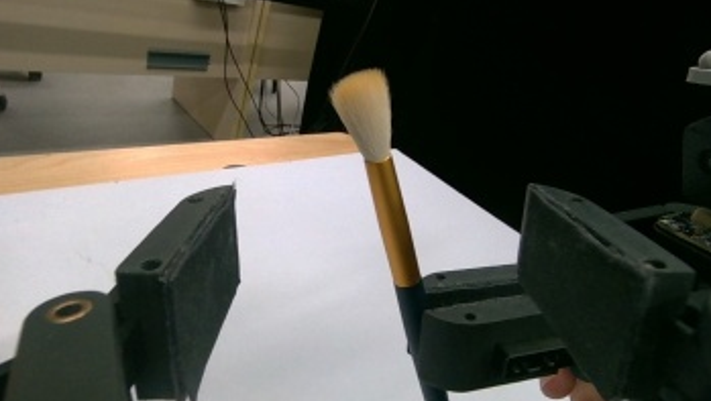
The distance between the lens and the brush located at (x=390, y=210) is 0.11m.
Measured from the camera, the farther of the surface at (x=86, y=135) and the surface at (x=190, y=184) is the surface at (x=86, y=135).
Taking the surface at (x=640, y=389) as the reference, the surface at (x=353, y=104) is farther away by 0.02m.
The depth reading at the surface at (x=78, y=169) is 0.42m.
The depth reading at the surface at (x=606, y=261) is 0.07m.
